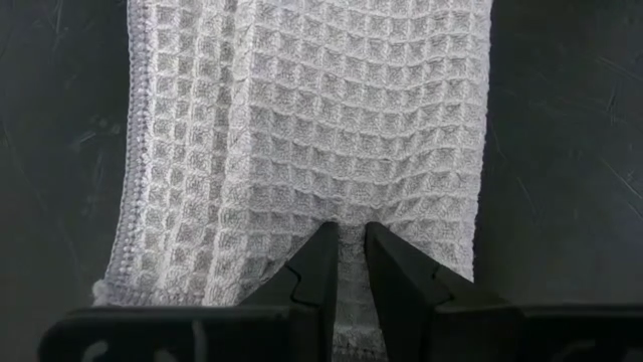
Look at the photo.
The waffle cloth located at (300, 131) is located 4.1 centimetres from the end effector's fingertips.
